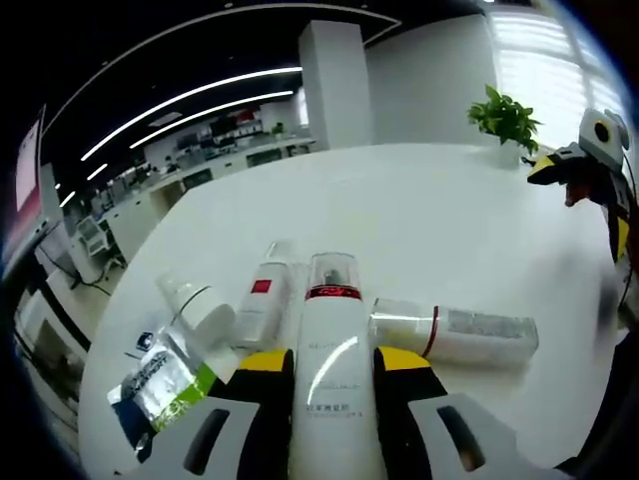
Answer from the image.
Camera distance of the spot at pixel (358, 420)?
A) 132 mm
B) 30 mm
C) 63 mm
C
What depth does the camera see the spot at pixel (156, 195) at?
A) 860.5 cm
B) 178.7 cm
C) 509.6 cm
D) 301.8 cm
B
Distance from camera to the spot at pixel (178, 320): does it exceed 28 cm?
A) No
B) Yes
A
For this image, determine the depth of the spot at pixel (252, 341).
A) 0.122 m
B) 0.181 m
A
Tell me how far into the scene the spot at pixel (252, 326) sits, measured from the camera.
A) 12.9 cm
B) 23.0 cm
A
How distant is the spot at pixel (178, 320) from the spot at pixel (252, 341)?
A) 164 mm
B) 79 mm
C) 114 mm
C
